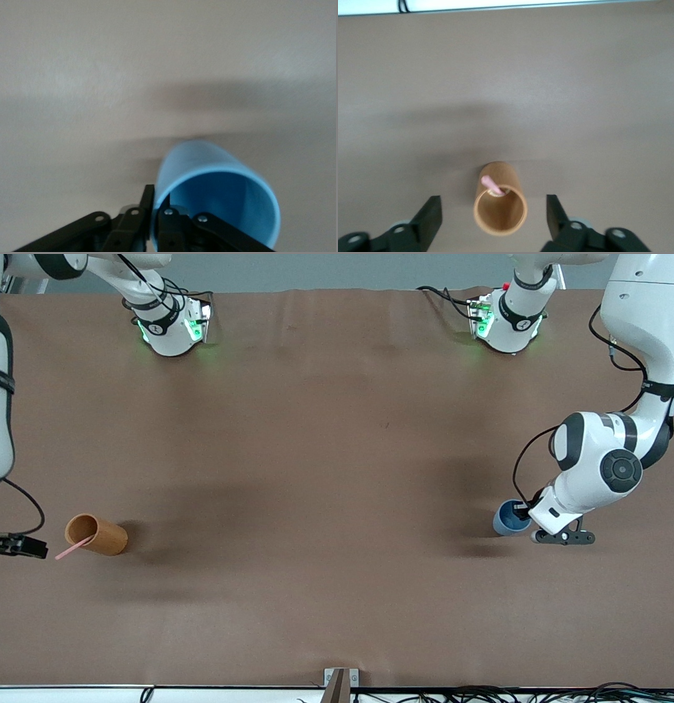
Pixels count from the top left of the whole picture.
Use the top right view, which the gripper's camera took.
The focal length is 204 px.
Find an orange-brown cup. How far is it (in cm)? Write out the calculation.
Location: (500, 207)
Opposite edges: (500, 161), (500, 235)
Size in pixels = 235 - 161 = 74 px
Actual size ≈ 13.8 cm
Depth = focal length * actual size / size in pixels = 204 * 13.8 / 74 = 38.0 cm
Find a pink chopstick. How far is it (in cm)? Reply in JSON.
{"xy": [492, 185], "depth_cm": 31.0}
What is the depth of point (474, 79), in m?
0.41
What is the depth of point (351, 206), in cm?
41.7
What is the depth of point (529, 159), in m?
0.43
